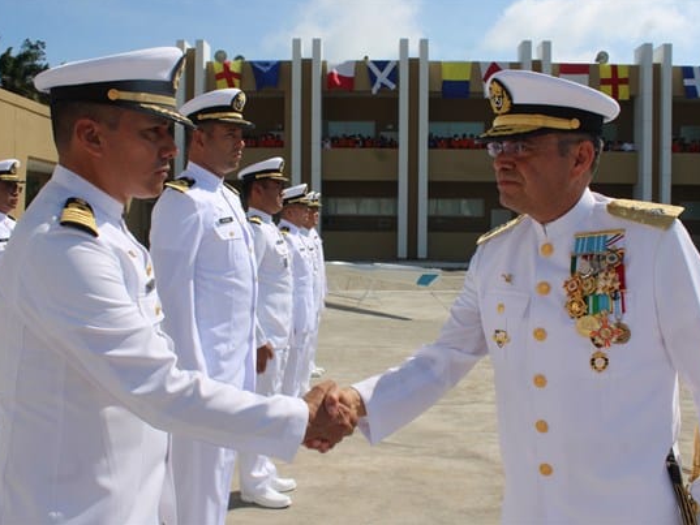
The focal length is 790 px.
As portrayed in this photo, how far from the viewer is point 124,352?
1.83 m

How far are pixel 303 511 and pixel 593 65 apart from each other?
29065 mm

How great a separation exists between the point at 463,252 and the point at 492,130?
2996 cm

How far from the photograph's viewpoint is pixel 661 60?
102 ft

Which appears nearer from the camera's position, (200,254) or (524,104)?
(524,104)

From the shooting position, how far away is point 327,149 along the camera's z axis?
3094cm

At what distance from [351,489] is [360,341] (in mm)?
6270

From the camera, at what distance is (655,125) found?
3119 centimetres

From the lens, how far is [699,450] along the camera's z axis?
2146 millimetres

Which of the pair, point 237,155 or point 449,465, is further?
point 449,465

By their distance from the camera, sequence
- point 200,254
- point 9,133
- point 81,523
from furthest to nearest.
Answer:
point 9,133, point 200,254, point 81,523

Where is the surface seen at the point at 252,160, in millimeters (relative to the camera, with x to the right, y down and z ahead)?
(-3762, -3913, 30383)

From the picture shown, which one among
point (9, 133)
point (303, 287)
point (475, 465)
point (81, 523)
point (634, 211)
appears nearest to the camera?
point (81, 523)

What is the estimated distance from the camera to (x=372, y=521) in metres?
4.33

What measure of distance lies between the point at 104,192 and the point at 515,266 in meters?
1.21

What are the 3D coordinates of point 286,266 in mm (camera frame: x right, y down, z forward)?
(-495, 30, 6121)

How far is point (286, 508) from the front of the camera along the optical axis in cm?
460

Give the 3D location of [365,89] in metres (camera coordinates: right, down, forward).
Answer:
(0.61, -6.76, 30.82)

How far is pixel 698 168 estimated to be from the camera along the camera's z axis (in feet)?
102

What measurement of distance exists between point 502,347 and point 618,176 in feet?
102

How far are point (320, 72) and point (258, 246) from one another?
2571cm

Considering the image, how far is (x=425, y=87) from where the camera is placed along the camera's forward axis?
3061cm

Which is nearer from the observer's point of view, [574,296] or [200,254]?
[574,296]
